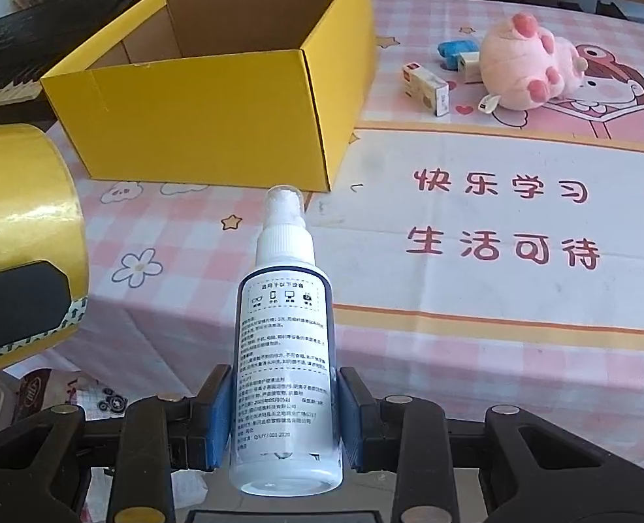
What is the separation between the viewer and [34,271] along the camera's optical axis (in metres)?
0.11

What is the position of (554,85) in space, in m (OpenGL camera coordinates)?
(0.205, 0.151, -0.370)

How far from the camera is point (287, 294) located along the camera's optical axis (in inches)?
5.11

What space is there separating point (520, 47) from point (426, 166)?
0.14 meters

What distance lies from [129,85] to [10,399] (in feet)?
3.57

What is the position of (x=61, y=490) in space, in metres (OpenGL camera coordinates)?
(-0.040, -0.036, -0.062)

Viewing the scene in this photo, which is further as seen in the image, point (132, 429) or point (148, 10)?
point (148, 10)

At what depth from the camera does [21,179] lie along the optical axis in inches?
4.35

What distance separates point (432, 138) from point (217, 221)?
18.9 centimetres

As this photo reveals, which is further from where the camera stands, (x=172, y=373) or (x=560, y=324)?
(x=172, y=373)

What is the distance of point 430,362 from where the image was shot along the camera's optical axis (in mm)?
263

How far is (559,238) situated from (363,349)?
0.514 ft

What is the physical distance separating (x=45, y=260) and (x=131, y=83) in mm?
256

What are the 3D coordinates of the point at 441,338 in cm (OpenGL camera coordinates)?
(6.9, -4.4, -27.0)

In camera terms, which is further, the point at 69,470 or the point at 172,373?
the point at 172,373

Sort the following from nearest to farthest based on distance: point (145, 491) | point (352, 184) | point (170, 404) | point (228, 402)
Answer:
point (145, 491) → point (170, 404) → point (228, 402) → point (352, 184)

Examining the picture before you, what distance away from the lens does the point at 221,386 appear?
114 mm

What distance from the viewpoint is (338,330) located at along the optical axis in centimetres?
28.3

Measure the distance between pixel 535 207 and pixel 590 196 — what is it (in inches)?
2.00

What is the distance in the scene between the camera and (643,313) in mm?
257

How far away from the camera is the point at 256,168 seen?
36.0 centimetres

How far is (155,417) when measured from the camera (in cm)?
8.3

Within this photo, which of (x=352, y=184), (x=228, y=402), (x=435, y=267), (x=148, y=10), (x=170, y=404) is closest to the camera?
(x=170, y=404)
